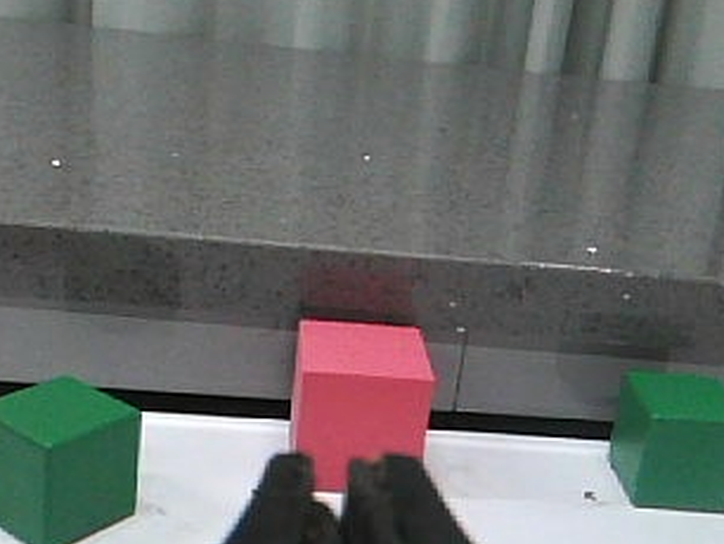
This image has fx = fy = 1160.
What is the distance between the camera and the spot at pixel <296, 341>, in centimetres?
Roughly 58.9 centimetres.

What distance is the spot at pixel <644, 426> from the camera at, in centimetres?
Depth: 54.2 centimetres.

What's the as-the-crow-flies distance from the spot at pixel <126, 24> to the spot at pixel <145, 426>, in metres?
Somewhere around 0.671 metres.

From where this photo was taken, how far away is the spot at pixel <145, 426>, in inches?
Roughly 22.6 inches.

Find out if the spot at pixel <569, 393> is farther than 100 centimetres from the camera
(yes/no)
No.

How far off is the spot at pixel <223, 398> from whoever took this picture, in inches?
Approximately 23.7 inches.

